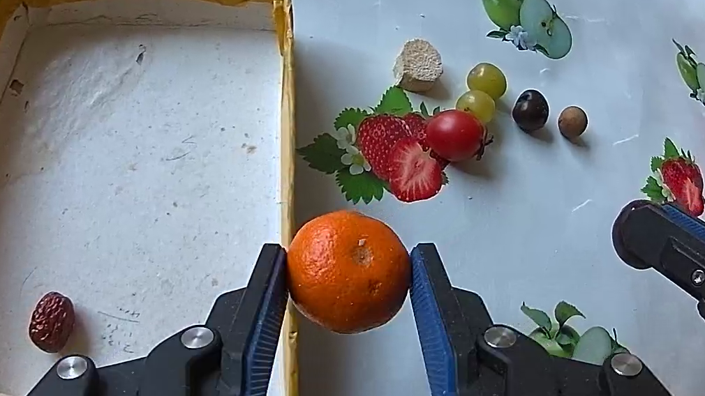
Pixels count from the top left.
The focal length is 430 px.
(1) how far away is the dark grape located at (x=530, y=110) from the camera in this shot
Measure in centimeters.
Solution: Looks like 26.2 cm.
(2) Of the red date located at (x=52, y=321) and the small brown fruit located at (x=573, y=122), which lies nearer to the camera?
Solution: The red date, by the look of it.
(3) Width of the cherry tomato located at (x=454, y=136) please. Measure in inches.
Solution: Best guess: 1.4 in.
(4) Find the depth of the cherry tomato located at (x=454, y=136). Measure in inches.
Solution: Somewhere near 9.2 in.
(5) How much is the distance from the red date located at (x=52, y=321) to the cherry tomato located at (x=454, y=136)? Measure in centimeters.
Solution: I get 22.8 cm.
